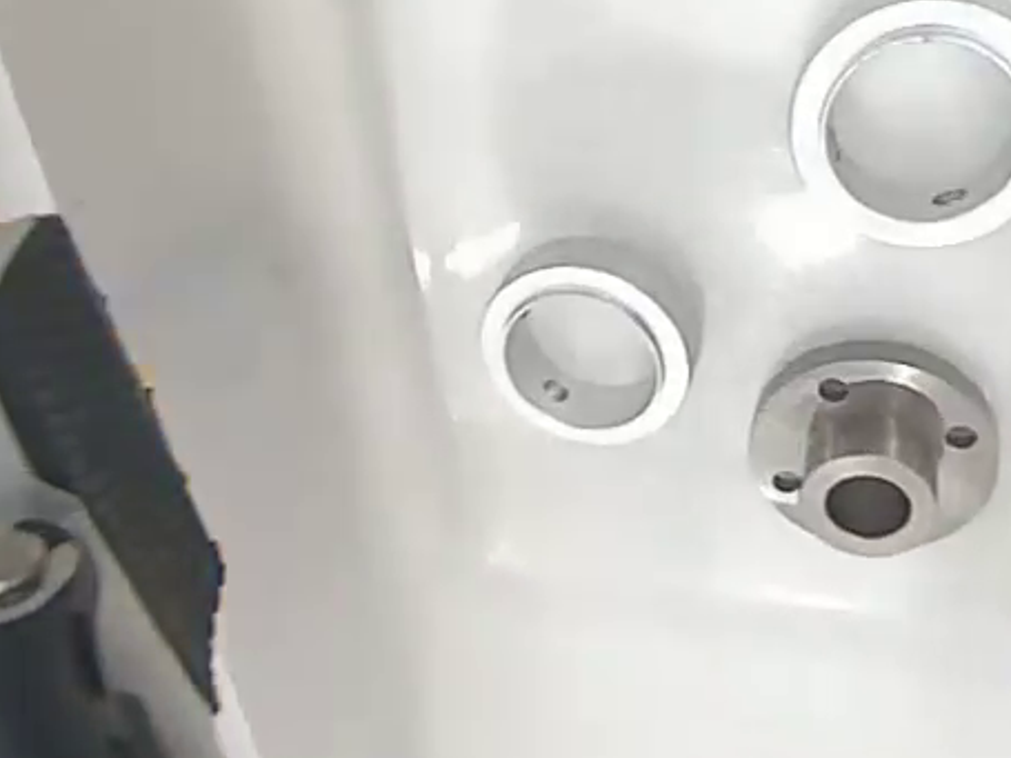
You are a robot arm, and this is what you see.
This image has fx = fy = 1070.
Planning a pinch grasp: is the round grey metal hub @ column 874, row 447 narrower than the 10 cm finger gap? Write 1 for yes and 0 for no. Answer: 1
